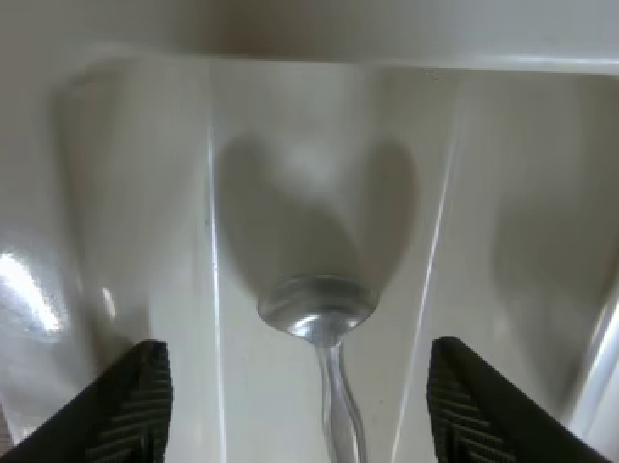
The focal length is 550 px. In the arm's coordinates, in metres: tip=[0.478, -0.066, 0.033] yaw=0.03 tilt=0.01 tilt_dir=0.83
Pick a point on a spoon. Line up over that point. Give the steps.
Spoon: pixel (314, 306)
Spot straight below the gripper: (299, 245)
Offset right in the picture ≈ 0.004 m
Offset up in the picture ≈ -0.015 m
Picture right, in the arm's axes = (cos(yaw), sin(yaw)) = (cos(0.03), sin(0.03)) = (1.000, 0.030)
Picture up, in the arm's axes = (-sin(yaw), cos(yaw)) = (-0.030, 1.000)
Move = offset right × picture right + offset up × picture up = 0.004 × (1.000, 0.030) + (-0.015) × (-0.030, 1.000) = (0.004, -0.015) m
New position = tip + move = (0.478, -0.066) + (0.004, -0.015) = (0.482, -0.081) m
Distance to move = √(0.004² + (-0.015)²) = 0.016 m
Already lined up (within 0.02 m)? 0.016 < 0.02, so yes
